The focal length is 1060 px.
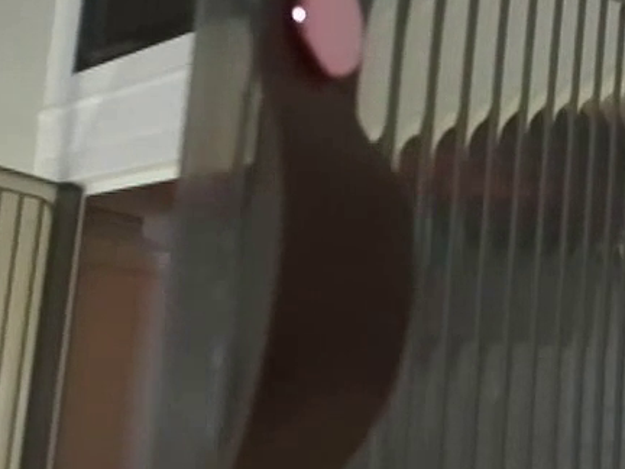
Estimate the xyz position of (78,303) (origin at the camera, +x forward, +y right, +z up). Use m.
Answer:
(0.602, -0.120, -0.037)

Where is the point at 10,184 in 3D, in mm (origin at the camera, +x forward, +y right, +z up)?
(590, -148, 24)

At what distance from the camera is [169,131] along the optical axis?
55.0 cm

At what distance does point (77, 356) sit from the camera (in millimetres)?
597

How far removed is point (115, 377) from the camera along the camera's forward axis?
60.7 centimetres

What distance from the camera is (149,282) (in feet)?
2.040

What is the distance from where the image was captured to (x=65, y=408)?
23.21 inches

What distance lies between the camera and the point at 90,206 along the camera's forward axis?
0.604m

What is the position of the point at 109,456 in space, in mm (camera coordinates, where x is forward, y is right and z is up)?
(600, -106, -120)

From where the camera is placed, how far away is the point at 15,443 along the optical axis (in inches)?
22.67

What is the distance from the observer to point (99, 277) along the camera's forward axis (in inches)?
24.03

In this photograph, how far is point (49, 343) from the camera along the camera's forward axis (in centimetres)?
59.1
